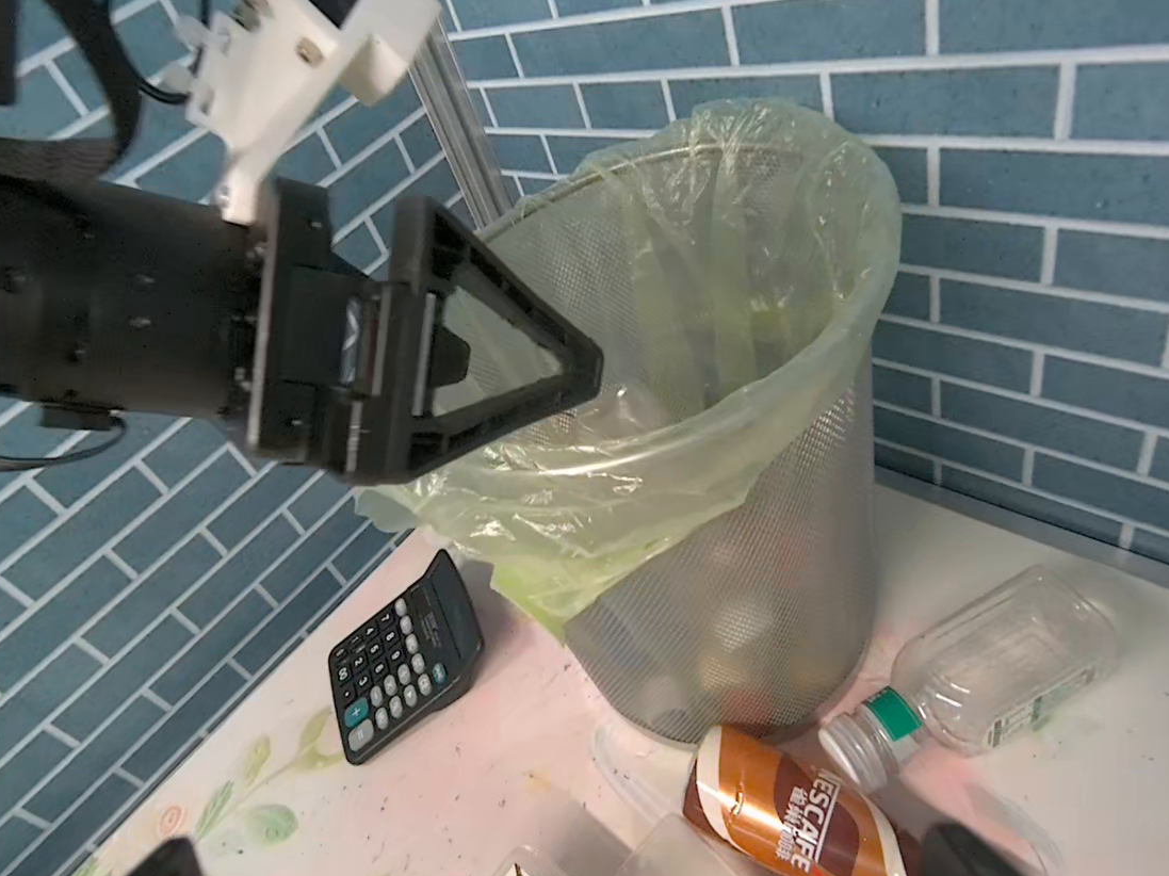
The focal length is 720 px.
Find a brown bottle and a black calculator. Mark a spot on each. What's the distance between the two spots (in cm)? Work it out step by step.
Brown bottle: at (779, 810), depth ≈ 38.9 cm
Black calculator: at (402, 663), depth ≈ 59.8 cm
Gap in the image plane ≈ 24.7 cm
Depth gap = 59.8 − 38.9 = 20.9 cm
Total distance = √(gap in the image plane² + depth gap²) = √(24.7² + 20.9²) = 32.4 cm
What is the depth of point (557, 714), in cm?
54.4
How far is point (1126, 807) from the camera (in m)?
0.387
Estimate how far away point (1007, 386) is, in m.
0.478
